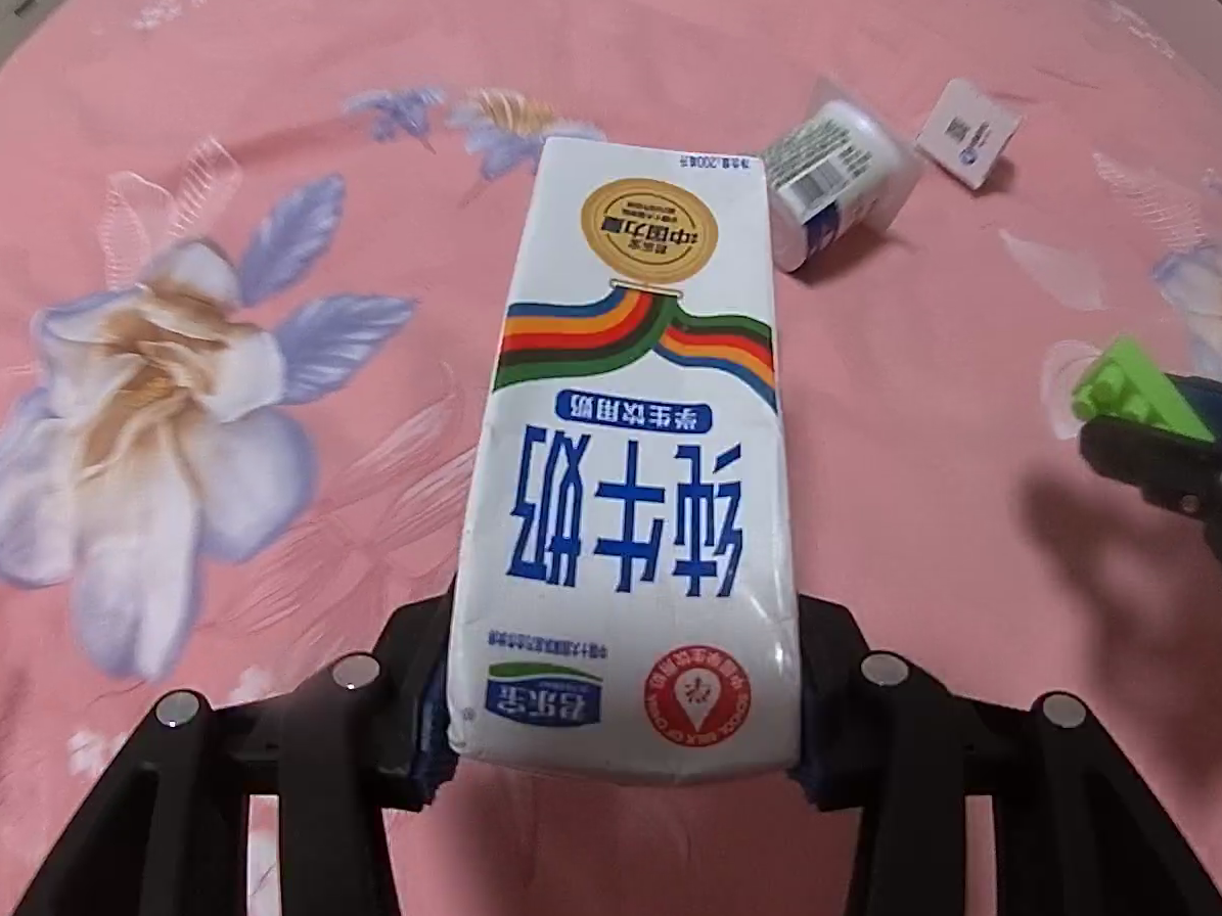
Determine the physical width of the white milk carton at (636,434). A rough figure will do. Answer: 0.05 m.
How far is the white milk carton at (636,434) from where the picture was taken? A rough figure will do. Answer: 0.10 m.
